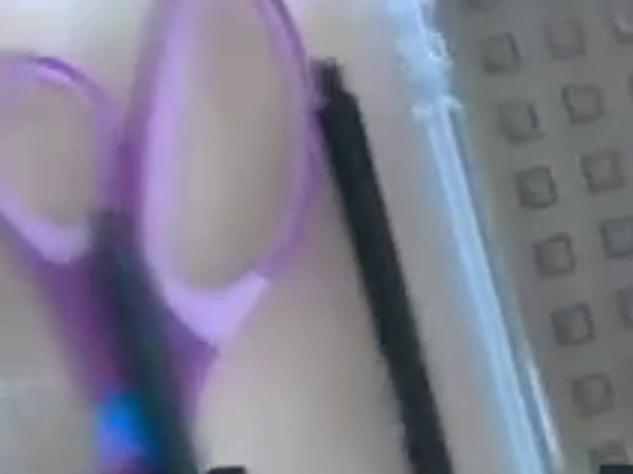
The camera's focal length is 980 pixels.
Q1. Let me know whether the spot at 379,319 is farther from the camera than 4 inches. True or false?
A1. true

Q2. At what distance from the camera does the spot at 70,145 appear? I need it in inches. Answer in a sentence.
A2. In this image, the depth of the spot at 70,145 is roughly 8.3 inches.

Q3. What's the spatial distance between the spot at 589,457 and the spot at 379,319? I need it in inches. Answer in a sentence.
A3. The spot at 379,319 lies at a distance from the spot at 589,457 of about 2.4 inches.

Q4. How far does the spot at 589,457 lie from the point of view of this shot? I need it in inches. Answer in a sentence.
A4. The camera sees the spot at 589,457 at a depth of 8.7 inches.

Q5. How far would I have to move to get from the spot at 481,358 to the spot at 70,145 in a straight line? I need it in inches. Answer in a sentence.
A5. The 3D distance between the spot at 481,358 and the spot at 70,145 comes to 4.0 inches.

